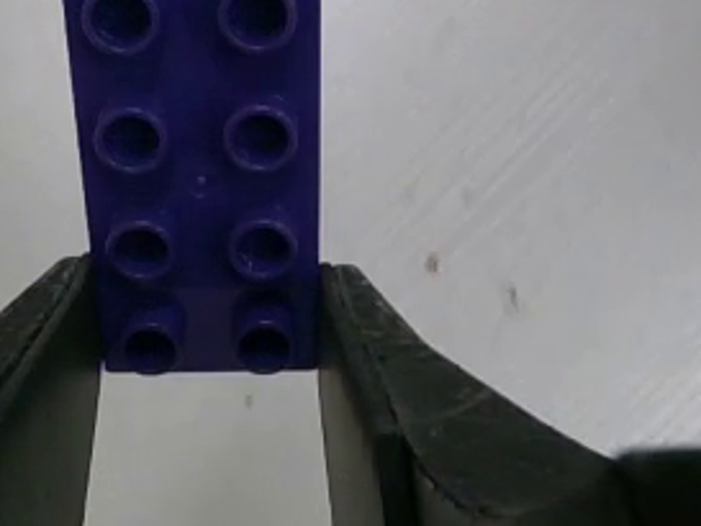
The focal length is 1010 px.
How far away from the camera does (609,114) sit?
12.59 inches

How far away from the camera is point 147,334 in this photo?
0.140 meters

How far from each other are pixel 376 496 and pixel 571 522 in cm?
4.2

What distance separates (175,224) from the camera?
0.132 meters

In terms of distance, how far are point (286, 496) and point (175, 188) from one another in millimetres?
187

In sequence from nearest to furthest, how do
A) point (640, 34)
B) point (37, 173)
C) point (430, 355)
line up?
point (430, 355) < point (37, 173) < point (640, 34)

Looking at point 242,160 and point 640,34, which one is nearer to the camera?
point 242,160

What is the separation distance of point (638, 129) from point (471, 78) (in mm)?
55

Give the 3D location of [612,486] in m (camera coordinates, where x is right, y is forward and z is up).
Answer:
(0.010, 0.042, -0.009)

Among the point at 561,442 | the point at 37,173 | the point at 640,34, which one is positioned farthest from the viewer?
the point at 640,34

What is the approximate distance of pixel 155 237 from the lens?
5.22 inches

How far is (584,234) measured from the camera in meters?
0.316

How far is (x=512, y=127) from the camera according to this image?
0.315 metres

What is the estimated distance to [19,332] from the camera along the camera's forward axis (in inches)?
4.29

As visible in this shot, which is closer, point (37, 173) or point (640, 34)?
point (37, 173)

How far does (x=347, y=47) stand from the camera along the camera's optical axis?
30.9cm

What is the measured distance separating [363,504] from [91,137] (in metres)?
0.058

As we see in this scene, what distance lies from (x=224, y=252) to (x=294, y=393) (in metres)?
0.170

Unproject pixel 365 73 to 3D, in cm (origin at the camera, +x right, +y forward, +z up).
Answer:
(0.4, 31.0, 5.9)

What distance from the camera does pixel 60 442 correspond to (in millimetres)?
112

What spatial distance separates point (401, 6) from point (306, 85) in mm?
199

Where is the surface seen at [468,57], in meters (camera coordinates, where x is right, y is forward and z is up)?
(0.036, 0.314, 0.064)
